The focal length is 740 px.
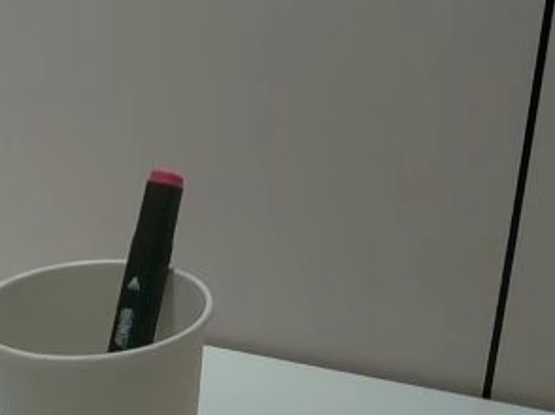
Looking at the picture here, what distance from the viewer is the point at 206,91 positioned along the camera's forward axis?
0.439 m

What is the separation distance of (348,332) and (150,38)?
21.0 centimetres

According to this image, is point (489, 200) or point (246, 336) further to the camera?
point (246, 336)

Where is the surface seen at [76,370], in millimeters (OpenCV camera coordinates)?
(-64, 52, 228)

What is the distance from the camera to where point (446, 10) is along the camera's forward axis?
38.6 cm

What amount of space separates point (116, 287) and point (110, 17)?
0.663ft

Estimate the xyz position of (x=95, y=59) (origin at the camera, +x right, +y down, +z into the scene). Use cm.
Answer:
(-11.0, -8.8, 45.5)

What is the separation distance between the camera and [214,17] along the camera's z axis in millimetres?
425

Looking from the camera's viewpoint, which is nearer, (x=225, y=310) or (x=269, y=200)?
(x=269, y=200)

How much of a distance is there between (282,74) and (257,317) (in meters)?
0.152

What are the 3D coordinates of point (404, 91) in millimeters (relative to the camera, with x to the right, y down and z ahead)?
(67, -60, 403)

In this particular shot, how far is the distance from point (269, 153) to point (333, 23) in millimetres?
80

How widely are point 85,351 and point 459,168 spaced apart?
0.718ft

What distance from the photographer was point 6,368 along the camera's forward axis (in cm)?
23.2

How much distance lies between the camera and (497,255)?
411mm

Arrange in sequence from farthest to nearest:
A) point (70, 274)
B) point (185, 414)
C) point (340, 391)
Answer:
point (340, 391) > point (70, 274) > point (185, 414)

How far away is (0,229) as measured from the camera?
1.696 feet

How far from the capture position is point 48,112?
0.476m

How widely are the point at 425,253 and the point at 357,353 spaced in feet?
0.260

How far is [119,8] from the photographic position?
44.1 centimetres

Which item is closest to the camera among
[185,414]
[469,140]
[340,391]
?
[185,414]

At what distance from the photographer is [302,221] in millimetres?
442

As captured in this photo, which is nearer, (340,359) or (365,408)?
(365,408)
